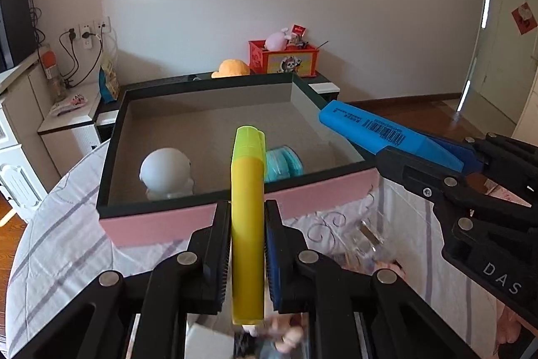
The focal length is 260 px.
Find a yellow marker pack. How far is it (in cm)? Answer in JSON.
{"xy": [248, 160], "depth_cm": 11.9}
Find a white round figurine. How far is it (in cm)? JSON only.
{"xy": [165, 169], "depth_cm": 22.2}
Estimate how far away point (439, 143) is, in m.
0.118
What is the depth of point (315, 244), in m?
0.228
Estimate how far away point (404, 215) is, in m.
0.246
